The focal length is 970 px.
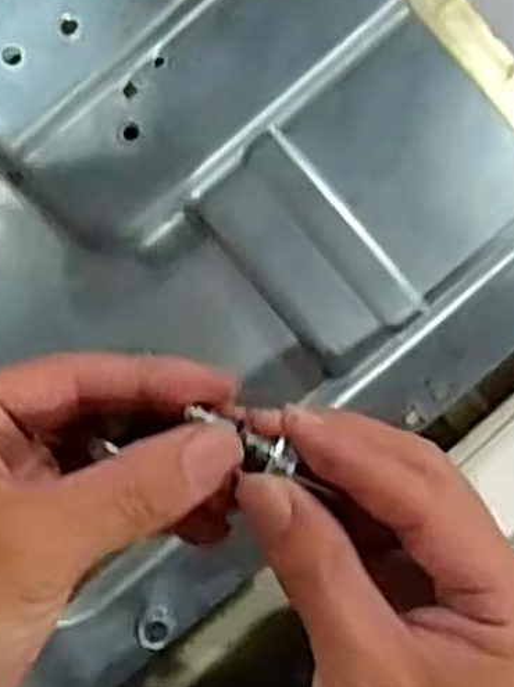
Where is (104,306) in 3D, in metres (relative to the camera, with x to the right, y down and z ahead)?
(-0.062, -0.015, 0.390)

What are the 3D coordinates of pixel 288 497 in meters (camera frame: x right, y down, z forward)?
(0.007, 0.037, 0.241)

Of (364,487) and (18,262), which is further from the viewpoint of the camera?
(18,262)

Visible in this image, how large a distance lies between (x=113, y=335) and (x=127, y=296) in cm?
1.7

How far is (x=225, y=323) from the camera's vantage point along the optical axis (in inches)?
15.37

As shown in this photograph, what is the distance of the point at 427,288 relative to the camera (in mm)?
389

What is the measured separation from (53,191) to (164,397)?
0.154 metres

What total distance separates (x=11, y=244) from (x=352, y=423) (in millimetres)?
196

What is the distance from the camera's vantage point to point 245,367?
39.2 centimetres

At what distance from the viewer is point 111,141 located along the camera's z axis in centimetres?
36.3

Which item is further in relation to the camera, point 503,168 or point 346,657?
point 503,168

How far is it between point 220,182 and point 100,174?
4.6 centimetres

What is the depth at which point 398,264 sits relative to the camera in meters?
0.388

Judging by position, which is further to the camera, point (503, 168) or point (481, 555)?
point (503, 168)

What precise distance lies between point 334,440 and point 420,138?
175 millimetres

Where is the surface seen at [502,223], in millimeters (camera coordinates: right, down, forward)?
(96, -47, 383)

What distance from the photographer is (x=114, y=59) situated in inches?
14.53

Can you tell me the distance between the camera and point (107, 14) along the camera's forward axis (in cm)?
36.6

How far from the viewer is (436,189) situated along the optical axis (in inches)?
14.98

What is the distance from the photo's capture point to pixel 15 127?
1.221 feet
